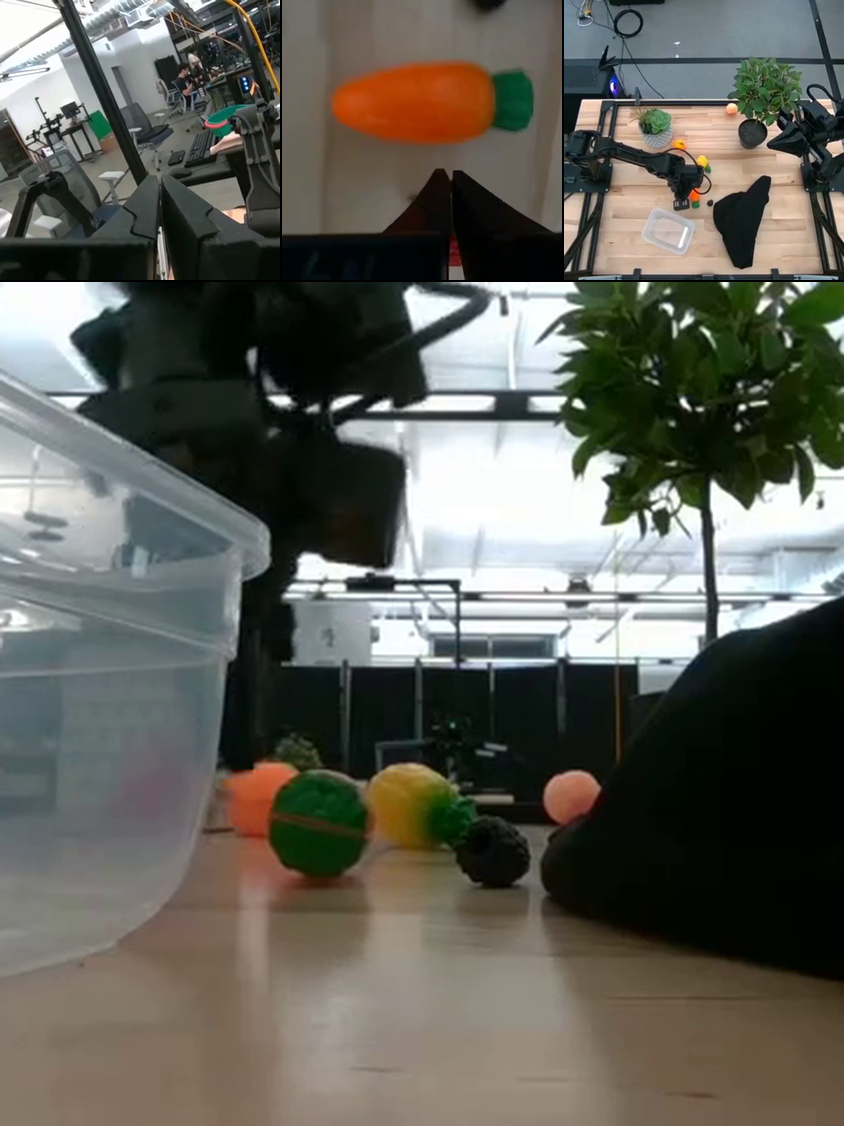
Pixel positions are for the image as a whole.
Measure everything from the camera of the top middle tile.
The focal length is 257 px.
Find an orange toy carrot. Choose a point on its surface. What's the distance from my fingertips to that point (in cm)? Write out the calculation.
Where the fingertips would meet: at (450, 184), depth ≈ 11.0 cm
Orange toy carrot: at (419, 102), depth ≈ 10.3 cm
Ahead = object depth − fingertip depth = 10.3 − 11.0 = -0.7 cm
Right of the fingertips ≈ -1.3 cm
Down from the fingertips ≈ -3.4 cm
Distance = √(ahead² + right² + down²) = √((-0.7)² + (-1.3)² + (-3.4)²) = 3.7 cm
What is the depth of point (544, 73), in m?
0.154
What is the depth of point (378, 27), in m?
0.128
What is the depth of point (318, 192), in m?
0.130
